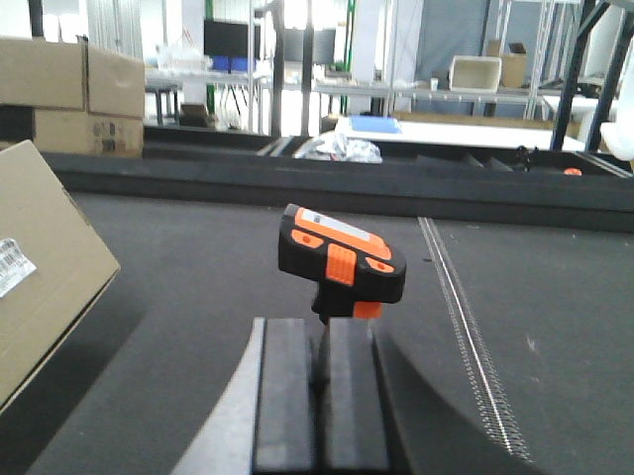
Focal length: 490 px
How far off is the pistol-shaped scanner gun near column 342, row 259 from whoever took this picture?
Approximately 34.5 cm.
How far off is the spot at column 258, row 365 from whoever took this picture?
Approximately 9.7 cm.
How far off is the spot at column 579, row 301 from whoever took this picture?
Approximately 65.7 cm.
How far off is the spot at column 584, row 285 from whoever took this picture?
Approximately 70.3 cm.
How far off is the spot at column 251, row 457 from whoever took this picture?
Approximately 7.6 cm.
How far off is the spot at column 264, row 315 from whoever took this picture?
Approximately 58.9 cm.
